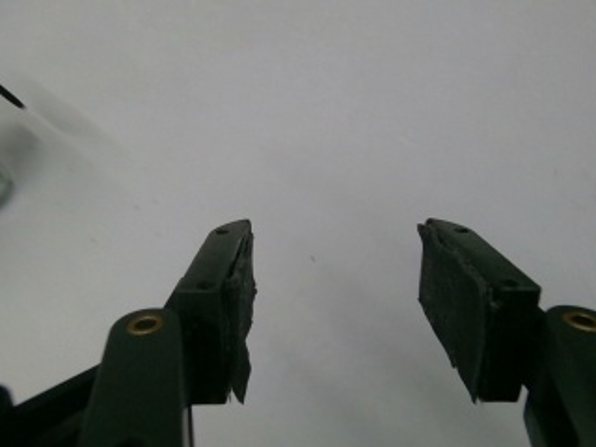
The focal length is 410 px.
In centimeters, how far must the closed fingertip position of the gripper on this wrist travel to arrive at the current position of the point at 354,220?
10.2

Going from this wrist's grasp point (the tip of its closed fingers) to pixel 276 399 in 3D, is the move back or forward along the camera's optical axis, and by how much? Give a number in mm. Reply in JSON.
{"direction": "forward", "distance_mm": 61}

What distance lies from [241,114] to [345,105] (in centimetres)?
6.5

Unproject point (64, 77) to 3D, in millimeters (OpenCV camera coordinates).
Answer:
(-163, -102, 283)

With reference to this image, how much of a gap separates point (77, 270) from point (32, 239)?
0.118 ft

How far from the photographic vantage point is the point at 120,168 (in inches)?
9.49

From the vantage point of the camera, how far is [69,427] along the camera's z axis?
0.207 ft

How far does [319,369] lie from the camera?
7.00 inches

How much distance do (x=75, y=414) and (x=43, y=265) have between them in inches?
7.06

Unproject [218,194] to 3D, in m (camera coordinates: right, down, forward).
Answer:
(-0.044, -0.016, 0.227)

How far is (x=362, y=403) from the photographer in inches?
6.69

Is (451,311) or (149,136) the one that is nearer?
(451,311)

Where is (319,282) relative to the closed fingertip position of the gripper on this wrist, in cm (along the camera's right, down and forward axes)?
(0.0, 2.2, 8.5)

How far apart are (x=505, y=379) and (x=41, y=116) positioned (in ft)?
0.98

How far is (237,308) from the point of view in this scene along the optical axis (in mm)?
76

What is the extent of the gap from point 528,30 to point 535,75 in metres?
0.04

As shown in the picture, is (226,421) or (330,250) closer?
(226,421)

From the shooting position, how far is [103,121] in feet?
0.85

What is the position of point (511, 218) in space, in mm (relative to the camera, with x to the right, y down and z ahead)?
(109, -2, 205)

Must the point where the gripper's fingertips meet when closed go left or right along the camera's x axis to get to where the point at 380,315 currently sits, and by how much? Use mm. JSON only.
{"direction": "right", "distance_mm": 28}

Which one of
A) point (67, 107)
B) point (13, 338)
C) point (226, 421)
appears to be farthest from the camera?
point (67, 107)

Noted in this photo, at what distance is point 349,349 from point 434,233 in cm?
10.4

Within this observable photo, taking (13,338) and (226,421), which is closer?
(226,421)

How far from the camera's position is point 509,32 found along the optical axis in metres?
0.27

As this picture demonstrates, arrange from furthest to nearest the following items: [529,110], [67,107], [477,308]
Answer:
[67,107] > [529,110] > [477,308]

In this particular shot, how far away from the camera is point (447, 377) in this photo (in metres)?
0.17

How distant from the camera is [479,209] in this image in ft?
0.69
